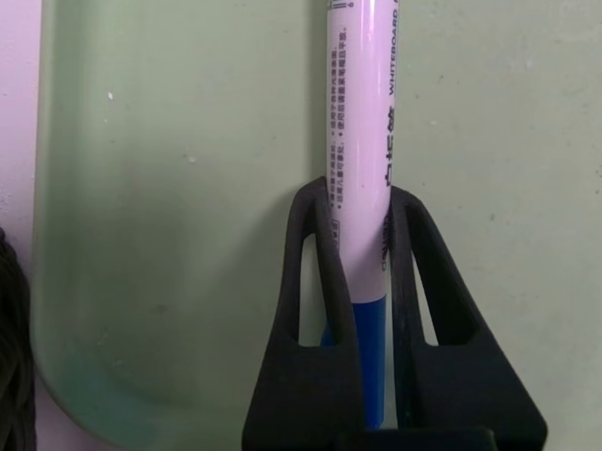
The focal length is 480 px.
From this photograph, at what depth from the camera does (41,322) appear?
5.02 inches

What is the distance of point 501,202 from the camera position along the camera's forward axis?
0.122 m

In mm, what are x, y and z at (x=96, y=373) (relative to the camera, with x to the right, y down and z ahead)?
(-57, 41, 137)

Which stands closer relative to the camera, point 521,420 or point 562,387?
point 521,420

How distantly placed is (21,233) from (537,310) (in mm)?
144

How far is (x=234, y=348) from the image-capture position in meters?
0.138

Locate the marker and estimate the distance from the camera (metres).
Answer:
(362, 131), 0.103 metres

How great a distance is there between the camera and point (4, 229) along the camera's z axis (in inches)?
5.42

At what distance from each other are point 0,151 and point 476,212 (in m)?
0.128

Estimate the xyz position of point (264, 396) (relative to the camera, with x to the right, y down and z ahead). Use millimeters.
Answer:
(-5, 25, 72)

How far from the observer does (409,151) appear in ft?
0.394

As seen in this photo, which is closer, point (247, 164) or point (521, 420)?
point (521, 420)

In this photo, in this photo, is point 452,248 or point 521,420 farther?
point 452,248

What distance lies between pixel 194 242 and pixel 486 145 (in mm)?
80

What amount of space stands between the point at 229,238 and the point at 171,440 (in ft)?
0.202

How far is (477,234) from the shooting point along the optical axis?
12.4 centimetres

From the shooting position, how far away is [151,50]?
0.119 meters

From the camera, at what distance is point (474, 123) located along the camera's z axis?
0.117 metres
